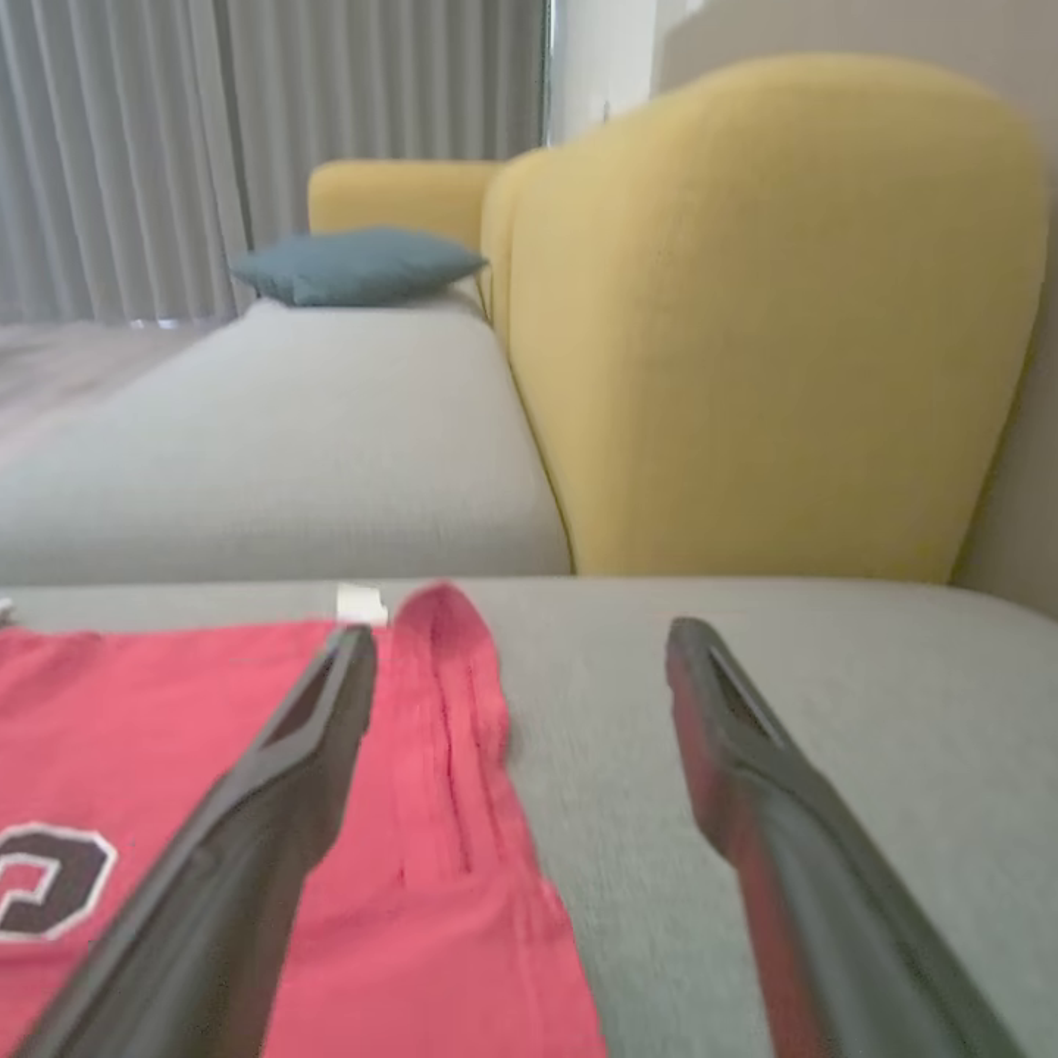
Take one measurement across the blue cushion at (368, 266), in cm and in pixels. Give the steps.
True size ≈ 55.5 cm
Edges: (243, 281), (478, 254)
Size in pixels = sqrt((478 - 243)^2 + (281 - 254)^2) = 237 px
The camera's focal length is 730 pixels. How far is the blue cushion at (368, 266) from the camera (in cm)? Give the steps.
Distance from the camera = focal length * true size / size in pixels = 730 * 55.5 / 237 = 170.9 cm
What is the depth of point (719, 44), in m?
1.18
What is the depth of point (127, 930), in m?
0.06
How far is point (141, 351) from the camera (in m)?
2.88
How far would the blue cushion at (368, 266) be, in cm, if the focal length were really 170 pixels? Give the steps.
Distance from the camera = focal length * true size / size in pixels = 170 * 55.5 / 237 = 39.8 cm
